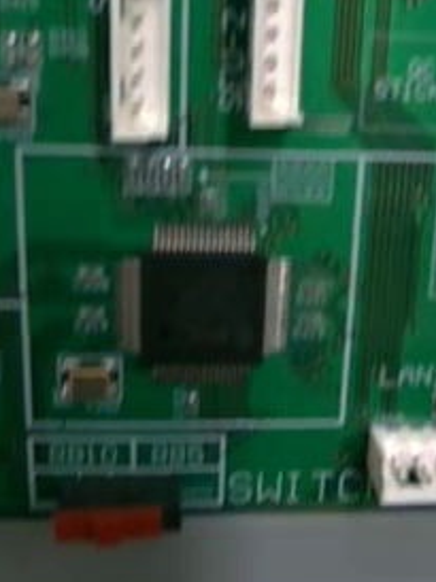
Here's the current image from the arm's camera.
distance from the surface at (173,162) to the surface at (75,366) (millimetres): 19
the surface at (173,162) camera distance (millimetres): 64
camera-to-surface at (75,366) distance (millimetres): 70
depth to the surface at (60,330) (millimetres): 69
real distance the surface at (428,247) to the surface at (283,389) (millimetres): 17
